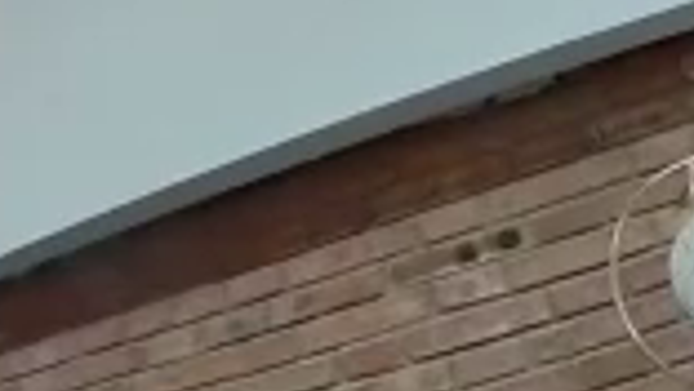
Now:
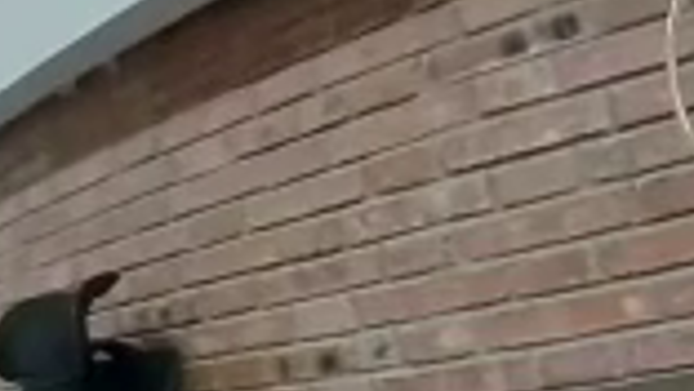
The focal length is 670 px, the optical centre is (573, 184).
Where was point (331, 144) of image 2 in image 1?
[302, 337]
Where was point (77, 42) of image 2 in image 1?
[52, 235]
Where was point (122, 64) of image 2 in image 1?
[83, 256]
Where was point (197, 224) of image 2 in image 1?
out of view
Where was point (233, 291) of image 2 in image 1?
out of view
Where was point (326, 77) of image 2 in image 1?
[296, 278]
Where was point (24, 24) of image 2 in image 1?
out of view
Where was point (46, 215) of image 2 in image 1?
out of view
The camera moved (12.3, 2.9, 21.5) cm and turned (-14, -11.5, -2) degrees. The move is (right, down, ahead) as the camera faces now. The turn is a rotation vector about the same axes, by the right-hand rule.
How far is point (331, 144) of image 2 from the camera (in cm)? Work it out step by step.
In image 1: (302, 337)
Lens distortion: too large to triangulate
Depth ~ 95.2 cm
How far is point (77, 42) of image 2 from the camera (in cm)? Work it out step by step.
In image 1: (52, 235)
Lens distortion: too large to triangulate
Depth ~ 97.3 cm
